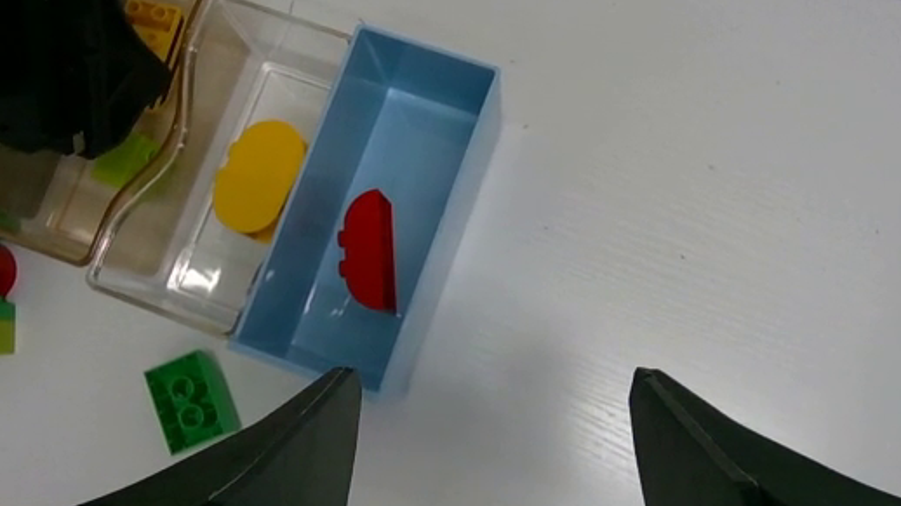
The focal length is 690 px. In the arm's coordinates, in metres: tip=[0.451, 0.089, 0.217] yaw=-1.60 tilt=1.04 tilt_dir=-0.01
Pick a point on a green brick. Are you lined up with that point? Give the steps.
Green brick: at (190, 395)
Going straight down, the gripper lands at: (512, 397)
Error right in the image ~ -0.170 m
Error up in the image ~ 0.001 m
Image right, in the arm's axes = (cos(yaw), sin(yaw)) = (cos(-1.60), sin(-1.60)) = (-0.029, -1.000)
Image up, in the arm's axes = (-sin(yaw), cos(yaw)) = (1.000, -0.029)
Move = error right * image right + error up * image up = -0.170 * (-0.029, -1.000) + 0.001 * (1.000, -0.029) = (0.006, 0.170) m
Goal = tip + move = (0.451, 0.089) + (0.006, 0.170) = (0.457, 0.259) m
Length of the move = sqrt(0.006**2 + 0.170**2) = 0.170 m
Lined up (within 0.02 m)? 0.170 >= 0.02, so no
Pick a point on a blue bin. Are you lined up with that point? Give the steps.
Blue bin: at (407, 131)
Going straight down, the gripper lands at: (512, 397)
Error right in the image ~ -0.059 m
Error up in the image ~ 0.151 m
Image right, in the arm's axes = (cos(yaw), sin(yaw)) = (cos(-1.60), sin(-1.60)) = (-0.029, -1.000)
Image up, in the arm's axes = (-sin(yaw), cos(yaw)) = (1.000, -0.029)
Move = error right * image right + error up * image up = -0.059 * (-0.029, -1.000) + 0.151 * (1.000, -0.029) = (0.153, 0.055) m
Goal = tip + move = (0.451, 0.089) + (0.153, 0.055) = (0.604, 0.144) m
Length of the move = sqrt(0.153**2 + 0.055**2) = 0.163 m
Lined up (within 0.02 m)? 0.163 >= 0.02, so no
